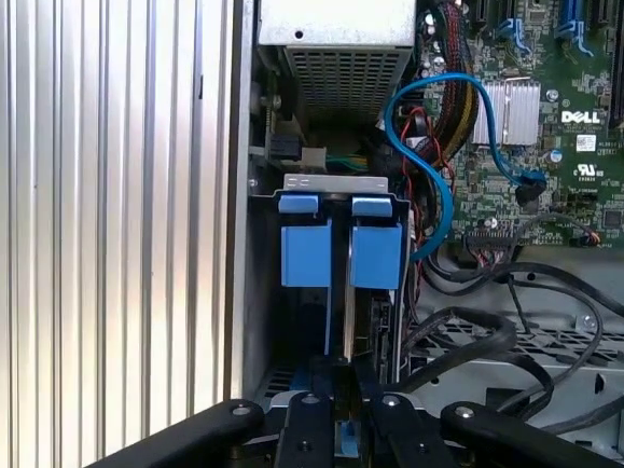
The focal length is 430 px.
Operator: I need to know: is the point at 44,374 nearer the camera than the disk at 376,257 is? Format: JSON
Robot: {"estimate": false}
Operator: depth from camera for the motherboard at 576,162
(in centimetres) A rough figure will do. Format: JSON
Robot: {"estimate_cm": 31}
Operator: Between the point at 442,381 and the point at 209,60, how much farther out is the latter, in centimetres? A rough figure will do. Format: JSON
Robot: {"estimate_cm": 10}
Operator: The point at 392,354 vs the point at 465,421: how much deeper into the scene is the first, in centimetres? A rough figure will do. Format: JSON
Robot: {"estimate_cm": 9}
Operator: The point at 252,286 — depth, in centimetres? A rough figure will do. Format: JSON
Robot: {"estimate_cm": 20}
Operator: i need the depth for the point at 354,207
(in centimetres) A rough figure will do. Format: JSON
Robot: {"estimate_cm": 18}
Operator: What's the straight distance from the motherboard at 576,162 over to the point at 465,421, in centimetres? A rough figure will do. Format: JSON
Robot: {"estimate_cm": 28}
